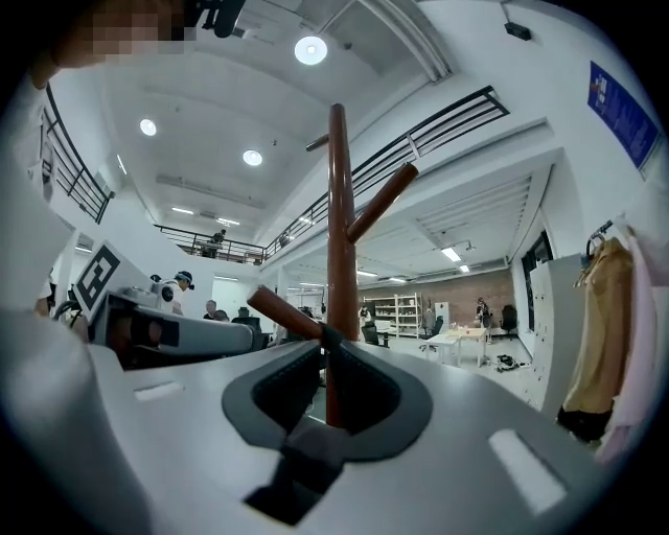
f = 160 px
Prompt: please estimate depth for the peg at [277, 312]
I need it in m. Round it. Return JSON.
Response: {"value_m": 0.12}

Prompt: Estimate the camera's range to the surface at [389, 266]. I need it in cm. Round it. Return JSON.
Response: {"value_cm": 497}

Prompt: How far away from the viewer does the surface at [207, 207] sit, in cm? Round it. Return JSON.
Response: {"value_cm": 647}

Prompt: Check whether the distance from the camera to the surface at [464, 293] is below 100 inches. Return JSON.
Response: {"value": false}

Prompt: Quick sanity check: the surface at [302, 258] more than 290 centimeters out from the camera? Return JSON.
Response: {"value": true}

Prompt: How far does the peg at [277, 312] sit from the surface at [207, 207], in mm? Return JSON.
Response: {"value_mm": 9396}

